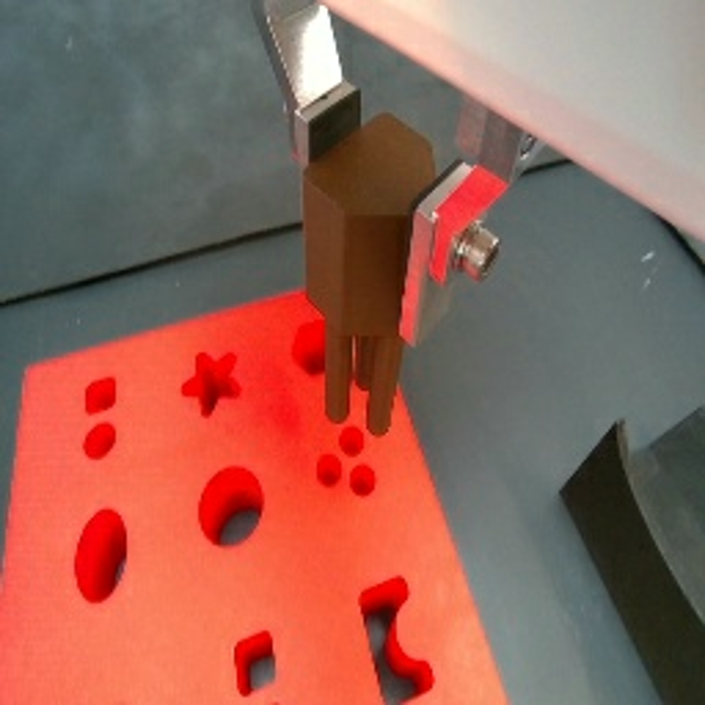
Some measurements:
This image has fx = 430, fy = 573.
### How far off is the surface at 183,158 from whoever took this picture? Reply in plain English.
The range from the camera to the surface at 183,158 is 37.5 centimeters.

### What is the depth value of the surface at 172,406? Reply in plain English.
Along the camera's viewing axis, the surface at 172,406 is 26.9 centimeters out.

### Estimate the camera's range to the surface at 662,579. Reply in plain English.
The distance between the lens and the surface at 662,579 is 23.3 centimeters.

### What is the distance between the camera and the surface at 172,499? Reply in plain English.
The surface at 172,499 appears at a camera distance of 24.3 centimeters.

